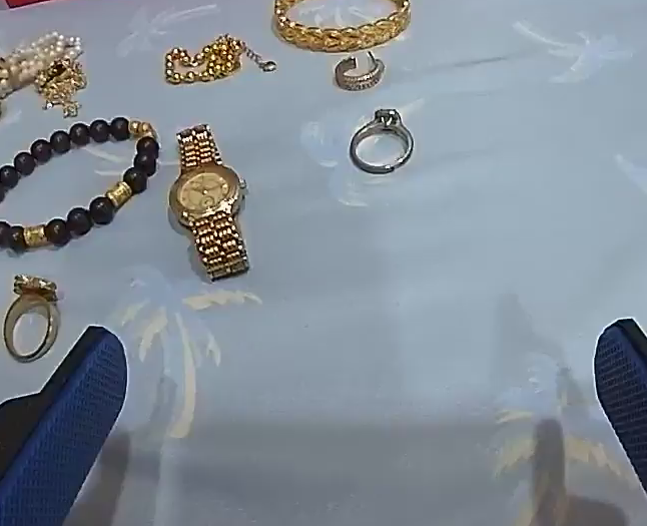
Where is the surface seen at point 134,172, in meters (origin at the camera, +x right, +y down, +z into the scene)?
(-0.062, -0.028, 0.195)

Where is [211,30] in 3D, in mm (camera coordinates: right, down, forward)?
(-50, -100, 256)

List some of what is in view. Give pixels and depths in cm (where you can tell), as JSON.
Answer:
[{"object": "silver ring", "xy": [382, 144]}, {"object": "small hoop ring", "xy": [359, 80]}, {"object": "dark bead bracelet", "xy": [69, 184]}, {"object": "gold chain", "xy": [209, 64]}, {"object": "gold watch", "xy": [211, 204], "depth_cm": 18.2}, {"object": "gold ring", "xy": [29, 320]}]

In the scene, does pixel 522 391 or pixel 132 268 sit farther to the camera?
pixel 132 268

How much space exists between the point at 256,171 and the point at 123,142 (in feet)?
0.182

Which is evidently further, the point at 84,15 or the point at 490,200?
the point at 84,15

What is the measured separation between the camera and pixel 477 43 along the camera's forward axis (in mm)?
229

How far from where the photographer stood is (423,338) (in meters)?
0.155

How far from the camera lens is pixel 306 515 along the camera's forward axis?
130mm

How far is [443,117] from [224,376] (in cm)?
11.3

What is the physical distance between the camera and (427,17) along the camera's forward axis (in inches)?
9.64

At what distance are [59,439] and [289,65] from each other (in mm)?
178

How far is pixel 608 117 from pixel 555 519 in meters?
0.138

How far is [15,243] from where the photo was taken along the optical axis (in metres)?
0.184

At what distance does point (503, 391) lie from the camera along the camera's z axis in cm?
14.2

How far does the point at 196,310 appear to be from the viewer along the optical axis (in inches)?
6.58

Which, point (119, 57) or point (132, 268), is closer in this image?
point (132, 268)

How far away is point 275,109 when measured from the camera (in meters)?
0.216
